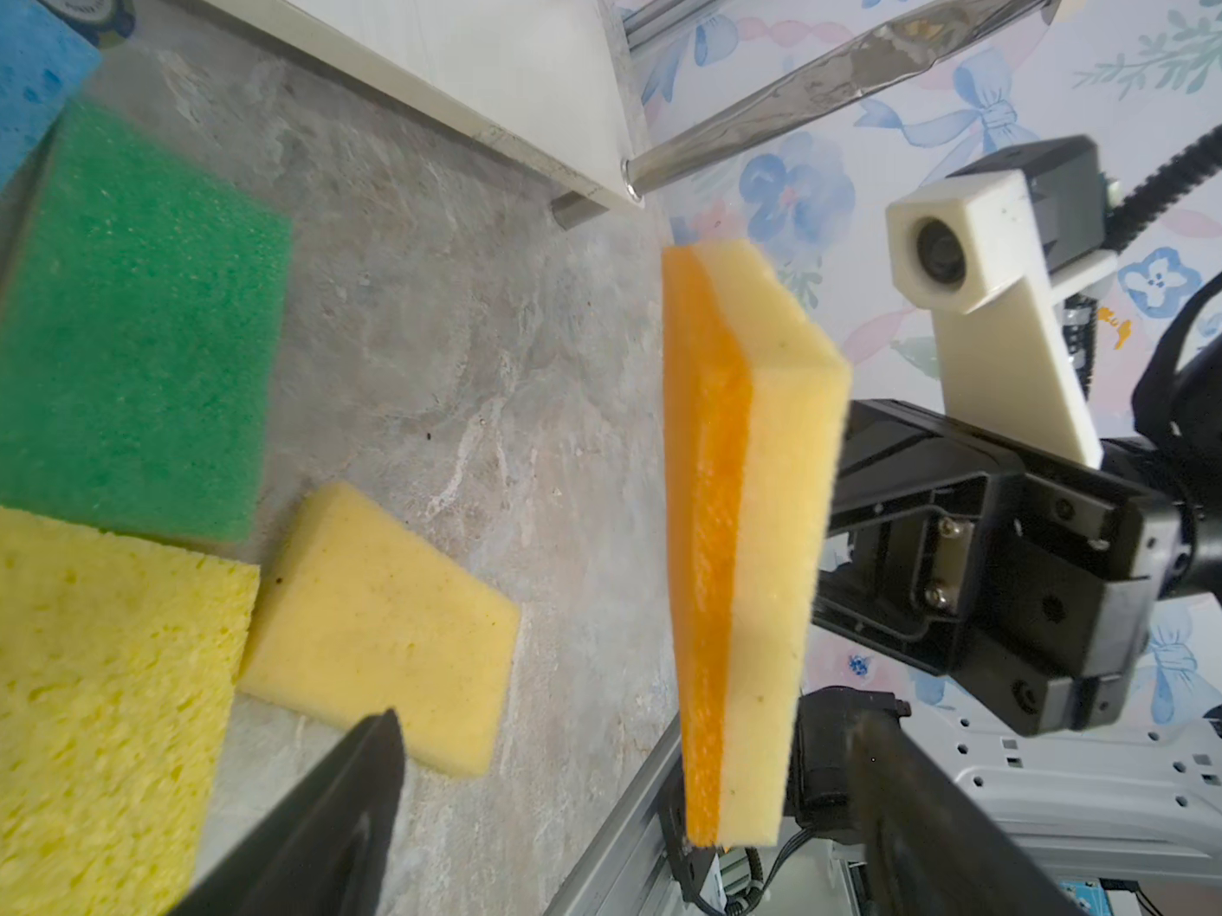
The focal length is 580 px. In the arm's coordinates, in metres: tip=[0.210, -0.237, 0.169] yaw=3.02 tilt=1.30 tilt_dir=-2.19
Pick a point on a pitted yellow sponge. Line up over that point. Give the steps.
Pitted yellow sponge: at (12, 762)
Where the gripper would land: (162, 771)
Gap right in the image ≈ -0.033 m
Gap up in the image ≈ 0.001 m
Image right, in the arm's axes = (cos(yaw), sin(yaw)) = (cos(3.02), sin(3.02)) = (-0.993, 0.121)
Image up, in the arm's axes = (-sin(yaw), cos(yaw)) = (-0.121, -0.993)
Move = gap right × image right + gap up × image up = -0.033 × (-0.993, 0.121) + 0.001 × (-0.121, -0.993) = (0.033, -0.005) m
New position = tip + move = (0.210, -0.237) + (0.033, -0.005) = (0.243, -0.242) m
Length of the move = √(0.033² + (-0.005)²) = 0.033 m
Lined up already (within 0.02 m)? 0.033 ≥ 0.02, so no
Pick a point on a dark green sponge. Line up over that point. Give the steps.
Dark green sponge: at (111, 420)
Where the gripper would land: (162, 771)
Gap right in the image ≈ -0.043 m
Gap up in the image ≈ 0.078 m
Image right, in the arm's axes = (cos(yaw), sin(yaw)) = (cos(3.02), sin(3.02)) = (-0.993, 0.121)
Image up, in the arm's axes = (-sin(yaw), cos(yaw)) = (-0.121, -0.993)
Move = gap right × image right + gap up × image up = -0.043 × (-0.993, 0.121) + 0.078 × (-0.121, -0.993) = (0.033, -0.083) m
New position = tip + move = (0.210, -0.237) + (0.033, -0.083) = (0.243, -0.320) m
Length of the move = √(0.033² + (-0.083)²) = 0.089 m
Lined up already (within 0.02 m)? 0.089 ≥ 0.02, so no
